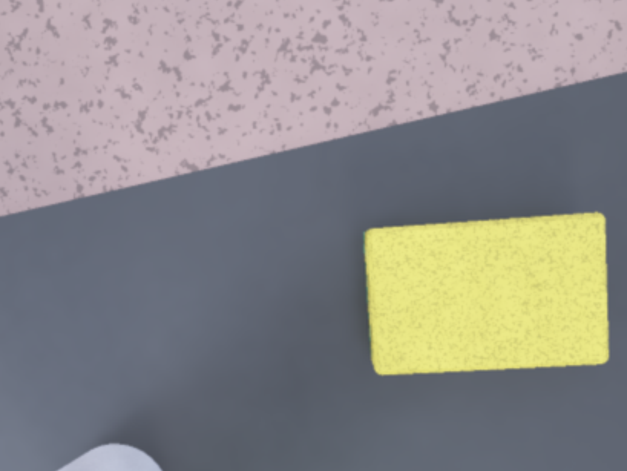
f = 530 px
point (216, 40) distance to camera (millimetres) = 256
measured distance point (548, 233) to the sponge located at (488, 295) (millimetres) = 35
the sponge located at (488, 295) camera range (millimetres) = 227
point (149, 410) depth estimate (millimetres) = 257
